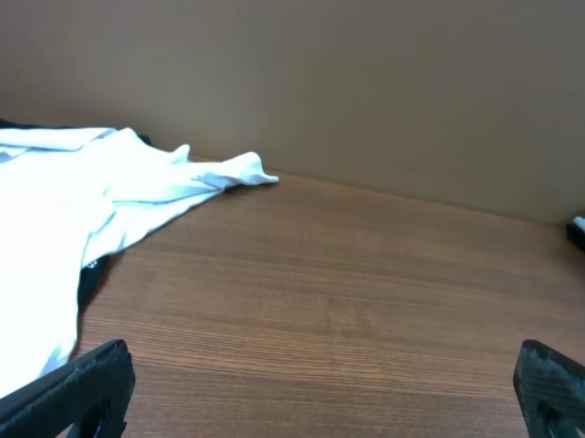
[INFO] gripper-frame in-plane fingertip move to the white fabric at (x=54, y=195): Left: 0.273 m and down: 0.078 m.
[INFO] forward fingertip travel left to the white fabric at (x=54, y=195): 0.291 m.
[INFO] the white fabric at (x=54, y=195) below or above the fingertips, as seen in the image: Above.
